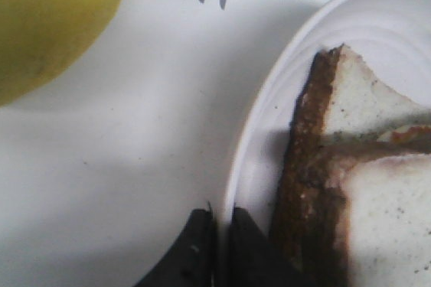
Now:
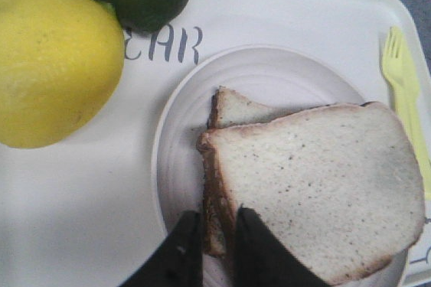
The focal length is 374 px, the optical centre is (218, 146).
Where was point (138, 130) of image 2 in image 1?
[134, 96]
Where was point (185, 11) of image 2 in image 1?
out of view
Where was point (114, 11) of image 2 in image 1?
out of view
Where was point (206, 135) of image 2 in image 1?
moved
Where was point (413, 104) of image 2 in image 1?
out of view
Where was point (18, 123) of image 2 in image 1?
out of view
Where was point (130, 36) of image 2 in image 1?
out of view
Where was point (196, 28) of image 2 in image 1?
out of view
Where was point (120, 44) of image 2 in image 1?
out of view
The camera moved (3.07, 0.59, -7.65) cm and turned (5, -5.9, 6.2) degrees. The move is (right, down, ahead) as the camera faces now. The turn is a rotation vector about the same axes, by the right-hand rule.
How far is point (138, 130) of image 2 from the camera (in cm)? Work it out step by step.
In image 1: (134, 96)
Lens distortion: small
Without the rotation = (134, 96) rotated by (-5, 5.9, -6.2) degrees = (171, 137)
Shift in x = 171 - 138 = 33 px
Pixels from centre = 171 - 218 = -47 px
Depth = (focal length × move right - pixels from centre × move ahead) / shift = (374 × 3.07 - (-47) × (-7.65)) / 33 = (1148.18 - 359.55) / 33 = 788.63 / 33 = 23.9 cm
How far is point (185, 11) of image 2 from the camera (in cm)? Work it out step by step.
In image 1: out of view, so can't triangulate
Depth ≈ 27.6 cm
